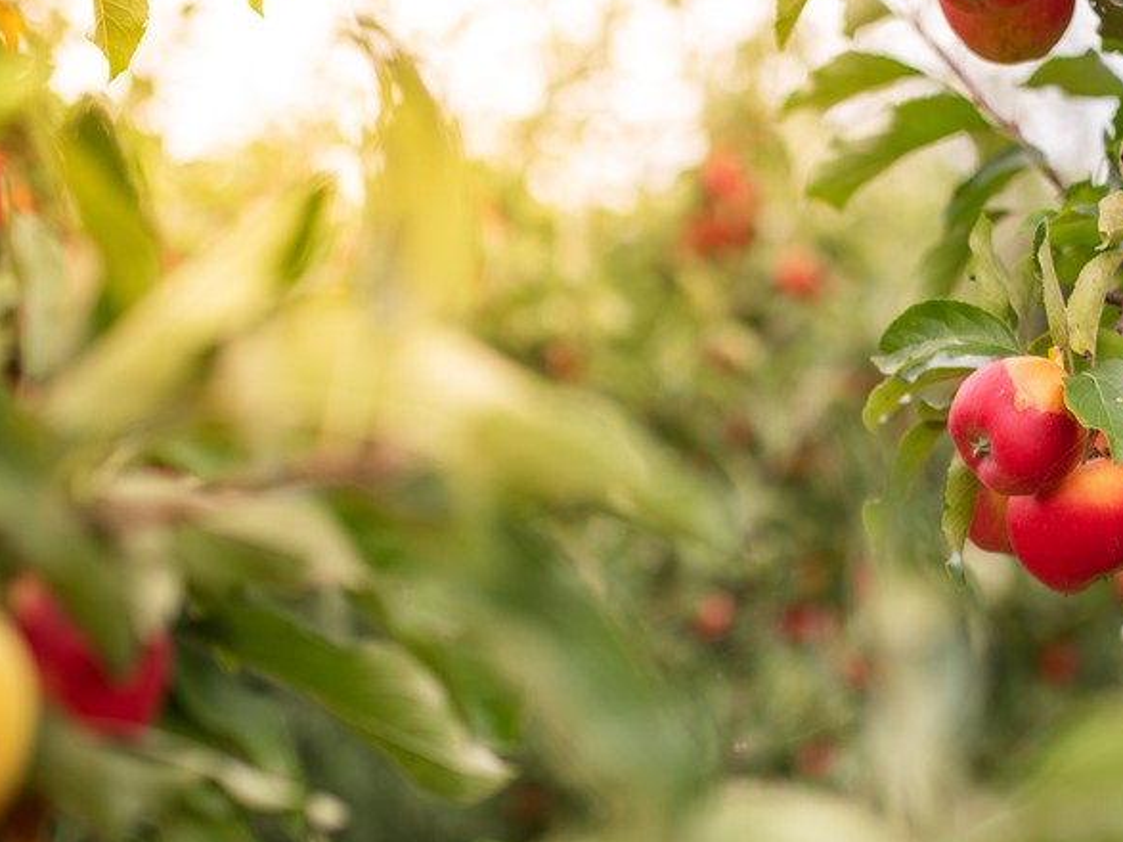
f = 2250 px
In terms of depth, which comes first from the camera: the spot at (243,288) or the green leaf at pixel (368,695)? Pretty sure it's the spot at (243,288).
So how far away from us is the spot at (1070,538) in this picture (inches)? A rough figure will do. I'd say 36 in.
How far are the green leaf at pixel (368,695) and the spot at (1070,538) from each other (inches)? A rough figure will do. My estimate is 15 in.
